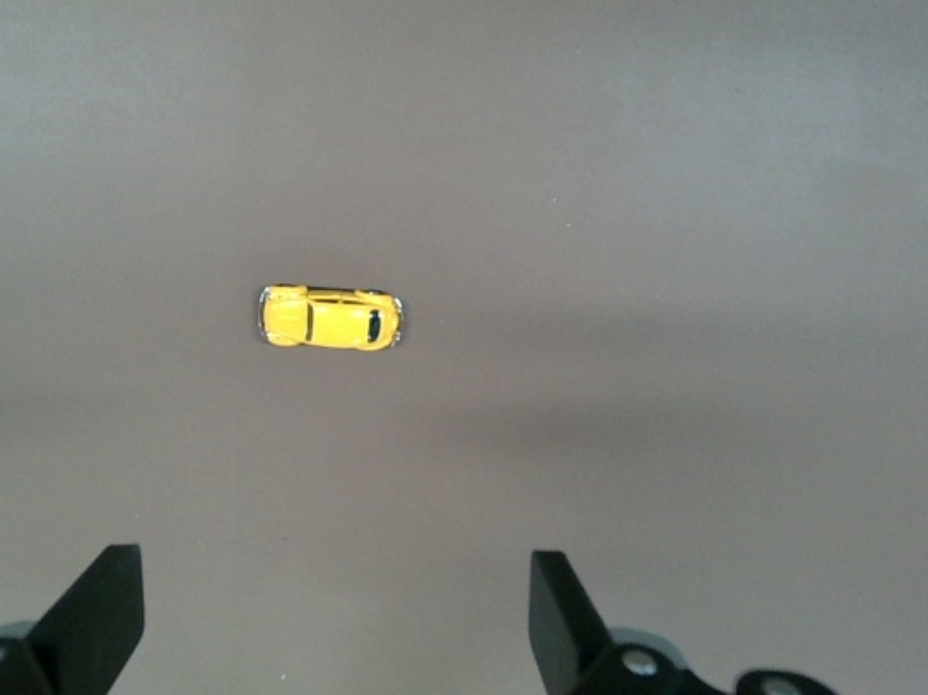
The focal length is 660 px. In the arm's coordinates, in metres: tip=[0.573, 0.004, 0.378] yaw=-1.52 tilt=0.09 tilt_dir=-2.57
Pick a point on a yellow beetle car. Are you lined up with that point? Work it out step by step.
Yellow beetle car: at (322, 316)
Spot straight below the gripper: (345, 315)
Gap right in the picture ≈ -0.018 m
Gap up in the picture ≈ 0.000 m
Picture right, in the arm's axes = (cos(yaw), sin(yaw)) = (cos(-1.52), sin(-1.52)) = (0.051, -0.999)
Picture up, in the arm's axes = (-sin(yaw), cos(yaw)) = (0.999, 0.051)
Move = gap right × picture right + gap up × picture up = -0.018 × (0.051, -0.999) + 0.000 × (0.999, 0.051) = (-0.001, 0.018) m
Target = tip + move = (0.573, 0.004) + (-0.001, 0.018) = (0.572, 0.022) m
Length of the move = √((-0.001)² + 0.018²) = 0.018 m
Lined up (within 0.02 m)? 0.018 < 0.02, so yes
